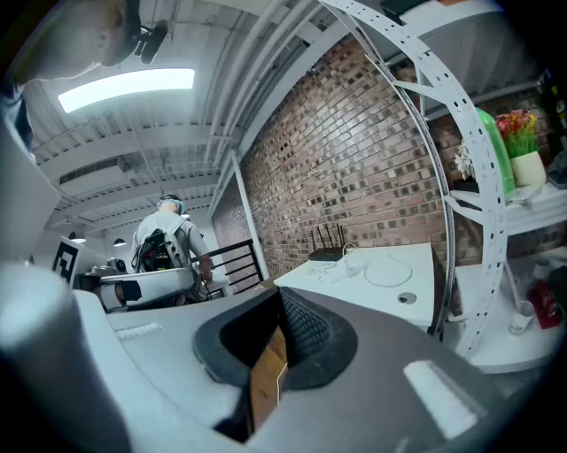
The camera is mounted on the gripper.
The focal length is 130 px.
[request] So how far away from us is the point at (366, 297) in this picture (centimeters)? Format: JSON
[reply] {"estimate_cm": 41.6}
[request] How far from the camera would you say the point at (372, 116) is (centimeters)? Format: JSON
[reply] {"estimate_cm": 60.2}
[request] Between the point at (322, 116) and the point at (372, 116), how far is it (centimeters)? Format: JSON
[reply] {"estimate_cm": 39.9}
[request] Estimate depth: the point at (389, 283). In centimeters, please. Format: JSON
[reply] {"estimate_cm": 42.8}
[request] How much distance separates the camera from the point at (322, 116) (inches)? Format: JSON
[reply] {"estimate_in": 33.9}
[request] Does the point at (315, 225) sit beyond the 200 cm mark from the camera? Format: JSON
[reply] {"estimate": false}
